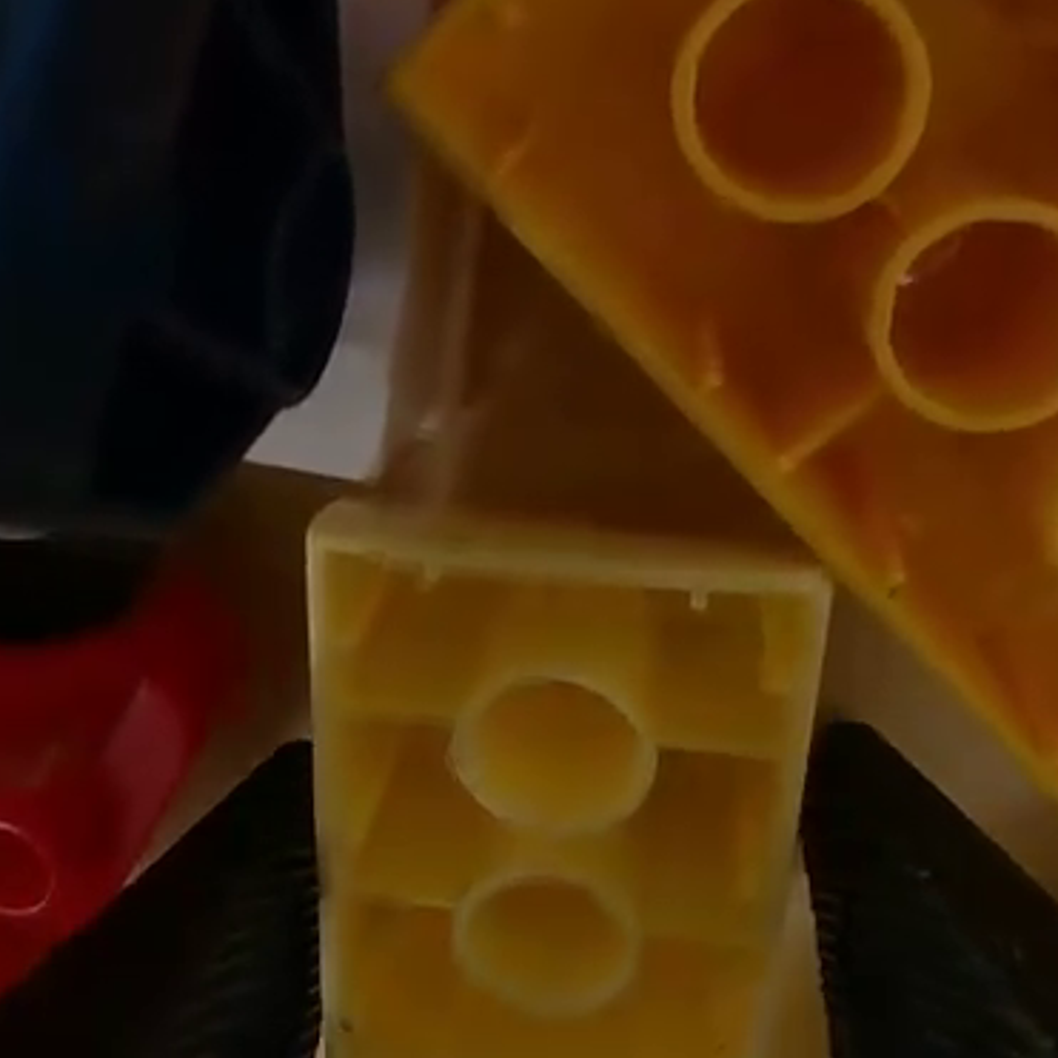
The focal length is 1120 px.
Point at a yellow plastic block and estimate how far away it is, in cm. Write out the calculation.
Pixel: (568, 836)
Opposite edges: (317, 784), (802, 784)
Span in the image = 802 − 317 = 485 px
Real span ≈ 3.3 cm
Depth = focal length × real span ÷ span in the image = 1120 × 3.3 ÷ 485 = 7.6 cm
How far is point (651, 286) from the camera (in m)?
0.07
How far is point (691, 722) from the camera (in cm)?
7.5
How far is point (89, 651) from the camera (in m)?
0.08
